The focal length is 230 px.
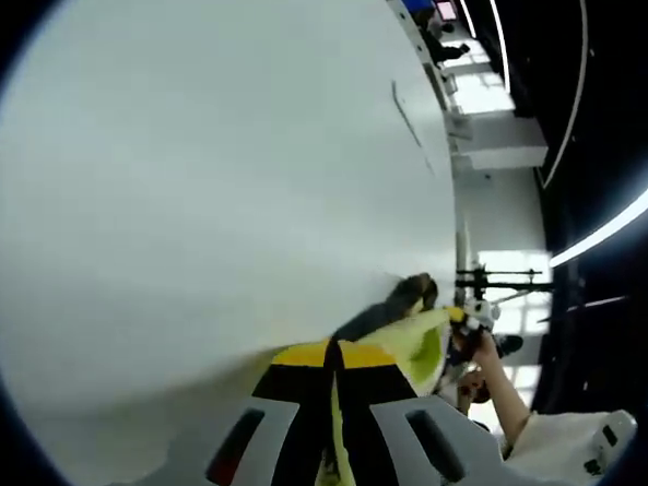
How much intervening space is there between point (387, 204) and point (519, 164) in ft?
16.09

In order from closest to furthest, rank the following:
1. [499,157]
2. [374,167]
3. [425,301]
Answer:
[374,167] → [425,301] → [499,157]

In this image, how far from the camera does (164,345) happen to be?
0.199ft

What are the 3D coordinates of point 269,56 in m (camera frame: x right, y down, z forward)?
(-0.032, -0.107, 0.098)

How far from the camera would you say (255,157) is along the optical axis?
97mm

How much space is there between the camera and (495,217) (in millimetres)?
3740

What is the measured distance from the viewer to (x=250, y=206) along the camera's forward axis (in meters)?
0.10

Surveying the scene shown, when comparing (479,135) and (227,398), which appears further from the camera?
(479,135)

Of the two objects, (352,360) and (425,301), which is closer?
(352,360)

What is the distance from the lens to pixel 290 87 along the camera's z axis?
0.372ft

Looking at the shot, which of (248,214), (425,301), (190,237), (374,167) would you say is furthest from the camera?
(425,301)

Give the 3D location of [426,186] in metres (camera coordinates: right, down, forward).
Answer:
(0.188, -0.105, 0.390)

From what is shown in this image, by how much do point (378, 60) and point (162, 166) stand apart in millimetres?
321

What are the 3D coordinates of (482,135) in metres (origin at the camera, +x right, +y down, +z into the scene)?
(2.859, -1.965, 3.164)

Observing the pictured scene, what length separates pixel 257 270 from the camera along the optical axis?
0.10 meters

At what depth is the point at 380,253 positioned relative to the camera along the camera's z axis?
204 millimetres

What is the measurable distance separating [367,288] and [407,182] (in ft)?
0.56

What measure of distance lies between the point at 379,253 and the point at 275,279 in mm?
120

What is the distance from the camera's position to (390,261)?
22.4 cm

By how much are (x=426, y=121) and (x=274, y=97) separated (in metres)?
0.52

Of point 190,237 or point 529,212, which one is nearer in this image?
point 190,237

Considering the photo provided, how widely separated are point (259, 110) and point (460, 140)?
4.53m

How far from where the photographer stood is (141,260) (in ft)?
0.19
